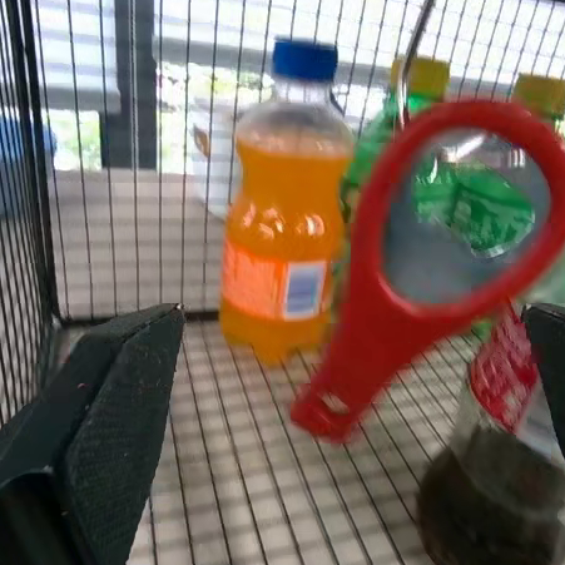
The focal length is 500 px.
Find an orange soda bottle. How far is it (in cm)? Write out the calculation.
Pixel: (283, 233)
Endpoints: (270, 364), (305, 41)
Apparent span = √((305 − 270)² + (364 − 41)²) = 325 px
Real span ≈ 16.7 cm
Depth = focal length × real span / apparent span = 500 × 16.7 / 325 = 25.7 cm
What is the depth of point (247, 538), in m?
0.192
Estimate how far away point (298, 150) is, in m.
0.234
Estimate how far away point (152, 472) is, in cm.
8.1
